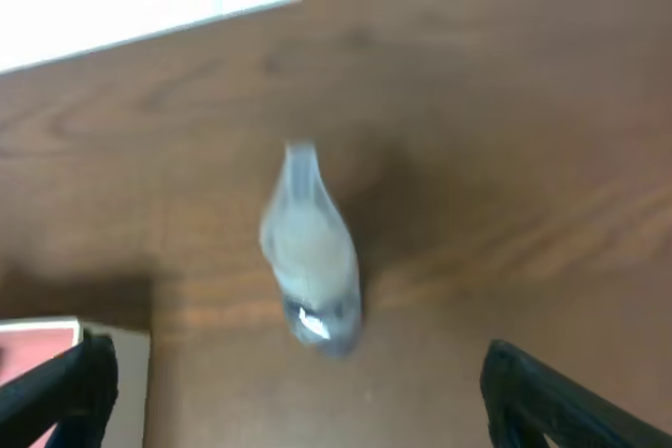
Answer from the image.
Q: how much left or right till im lined up with the bottle @ <306, 240>
Answer in centimeters.
A: Right 0.3 centimetres.
Q: Forward gap along the approach axis between gripper tips and the bottle @ <306, 240> (centimeters)?
A: 7.9 centimetres.
